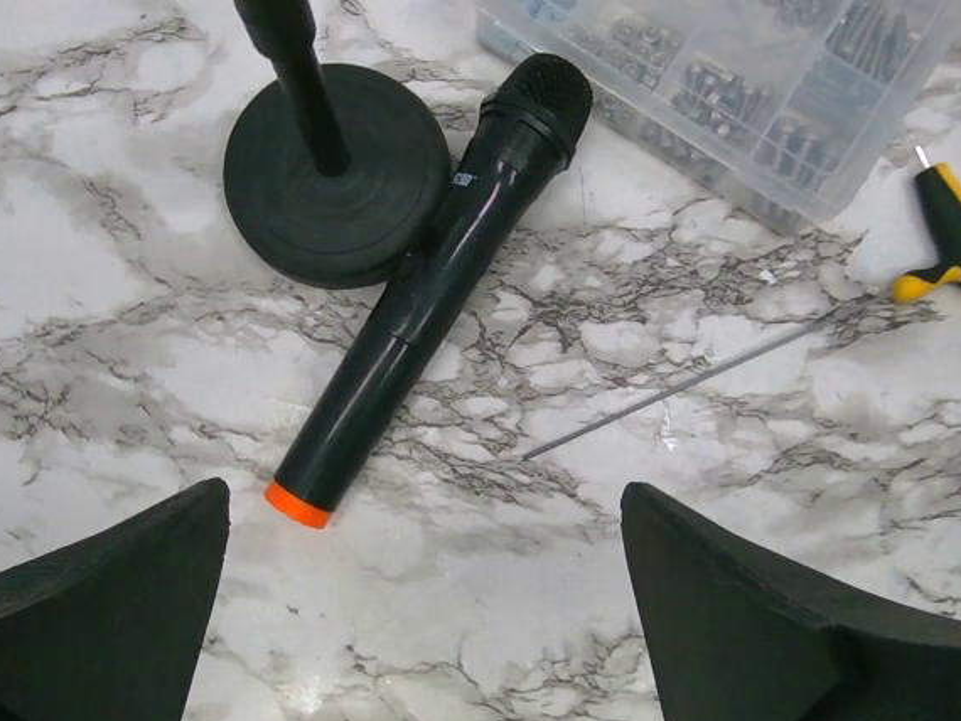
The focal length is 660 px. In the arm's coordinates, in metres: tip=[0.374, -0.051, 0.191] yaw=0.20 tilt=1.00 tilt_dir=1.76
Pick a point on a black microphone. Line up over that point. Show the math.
Black microphone: at (533, 122)
Going straight down, the gripper lands at: (432, 494)
Offset right in the picture ≈ 0.045 m
Offset up in the picture ≈ 0.164 m
Picture right, in the arm's axes = (cos(yaw), sin(yaw)) = (cos(0.20), sin(0.20)) = (0.980, 0.199)
Picture up, in the arm's axes = (-sin(yaw), cos(yaw)) = (-0.199, 0.980)
Move = offset right × picture right + offset up × picture up = 0.045 × (0.980, 0.199) + 0.164 × (-0.199, 0.980) = (0.011, 0.170) m
Target = tip + move = (0.374, -0.051) + (0.011, 0.170) = (0.385, 0.119) m
Distance to move = √(0.011² + 0.170²) = 0.170 m
Lined up before moving (within 0.02 m)? 0.170 ≥ 0.02, so no
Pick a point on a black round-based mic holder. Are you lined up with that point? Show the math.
Black round-based mic holder: at (338, 152)
Going straight down, the gripper lands at: (432, 494)
Offset right in the picture ≈ -0.042 m
Offset up in the picture ≈ 0.153 m
Picture right, in the arm's axes = (cos(yaw), sin(yaw)) = (cos(0.20), sin(0.20)) = (0.980, 0.199)
Picture up, in the arm's axes = (-sin(yaw), cos(yaw)) = (-0.199, 0.980)
Move = offset right × picture right + offset up × picture up = -0.042 × (0.980, 0.199) + 0.153 × (-0.199, 0.980) = (-0.072, 0.142) m
Target = tip + move = (0.374, -0.051) + (-0.072, 0.142) = (0.302, 0.091) m
Distance to move = √((-0.072)² + 0.142²) = 0.159 m
Lined up (within 0.02 m)? 0.159 ≥ 0.02, so no
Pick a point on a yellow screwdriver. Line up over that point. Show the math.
Yellow screwdriver: at (956, 223)
Going straight down, the gripper lands at: (432, 494)
Offset right in the picture ≈ 0.259 m
Offset up in the picture ≈ 0.133 m
Picture right, in the arm's axes = (cos(yaw), sin(yaw)) = (cos(0.20), sin(0.20)) = (0.980, 0.199)
Picture up, in the arm's axes = (-sin(yaw), cos(yaw)) = (-0.199, 0.980)
Move = offset right × picture right + offset up × picture up = 0.259 × (0.980, 0.199) + 0.133 × (-0.199, 0.980) = (0.227, 0.182) m
Target = tip + move = (0.374, -0.051) + (0.227, 0.182) = (0.601, 0.131) m
Distance to move = √(0.227² + 0.182²) = 0.291 m
Lined up before moving (within 0.02 m)? 0.291 ≥ 0.02, so no
